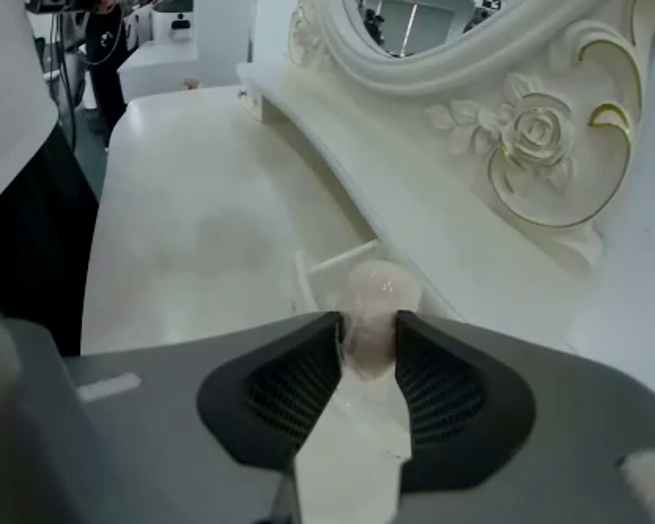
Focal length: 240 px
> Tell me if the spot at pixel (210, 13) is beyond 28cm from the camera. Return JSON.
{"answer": true}
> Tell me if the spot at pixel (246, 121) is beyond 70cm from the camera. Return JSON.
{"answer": false}
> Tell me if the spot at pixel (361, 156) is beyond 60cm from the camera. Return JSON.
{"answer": false}
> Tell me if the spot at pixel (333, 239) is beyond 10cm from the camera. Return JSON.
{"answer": true}
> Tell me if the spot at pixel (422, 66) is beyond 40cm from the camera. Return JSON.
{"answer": false}
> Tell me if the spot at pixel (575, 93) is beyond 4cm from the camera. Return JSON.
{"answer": true}
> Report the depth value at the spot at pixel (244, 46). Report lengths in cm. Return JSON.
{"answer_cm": 83.6}
